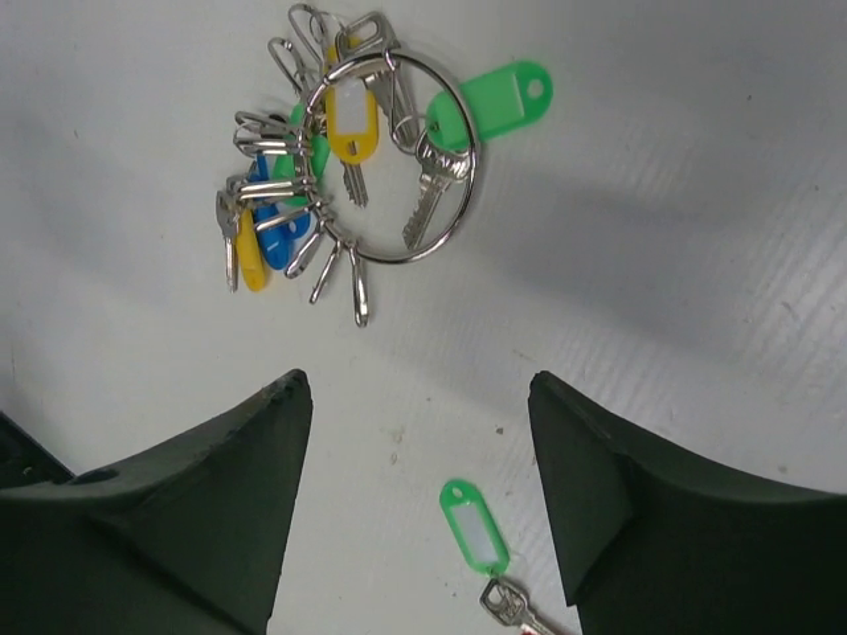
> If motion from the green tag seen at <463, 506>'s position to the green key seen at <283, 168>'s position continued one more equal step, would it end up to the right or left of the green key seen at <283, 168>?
left
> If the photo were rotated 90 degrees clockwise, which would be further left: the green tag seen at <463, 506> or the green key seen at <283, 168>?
the green tag
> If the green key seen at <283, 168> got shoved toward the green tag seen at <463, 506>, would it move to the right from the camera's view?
yes
